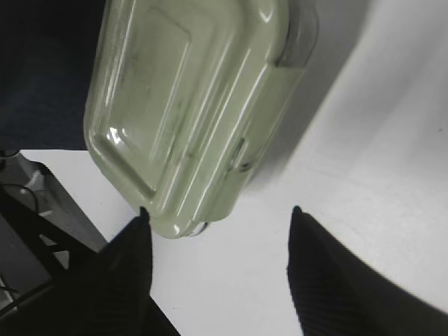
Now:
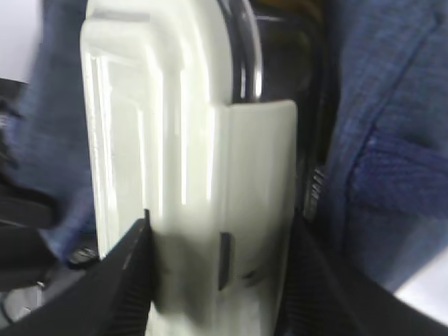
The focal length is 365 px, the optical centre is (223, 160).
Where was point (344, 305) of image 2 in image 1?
on the gripper
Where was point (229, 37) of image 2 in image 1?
out of view
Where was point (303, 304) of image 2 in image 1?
on the gripper
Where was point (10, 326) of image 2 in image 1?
on the gripper
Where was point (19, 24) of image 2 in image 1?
out of view
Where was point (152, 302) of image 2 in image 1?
on the gripper
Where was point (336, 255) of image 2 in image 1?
on the gripper
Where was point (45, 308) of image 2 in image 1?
on the gripper
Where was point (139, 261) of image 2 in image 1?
on the gripper
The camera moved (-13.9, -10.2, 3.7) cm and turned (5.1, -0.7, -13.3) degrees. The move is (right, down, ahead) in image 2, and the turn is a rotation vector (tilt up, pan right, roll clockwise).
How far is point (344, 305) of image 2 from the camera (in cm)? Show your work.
In image 1: it moves with the camera, so can't triangulate
Depth by eye ~ 7.0 cm
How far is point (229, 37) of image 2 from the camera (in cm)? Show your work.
In image 1: out of view, so can't triangulate
Depth by eye ~ 8.5 cm
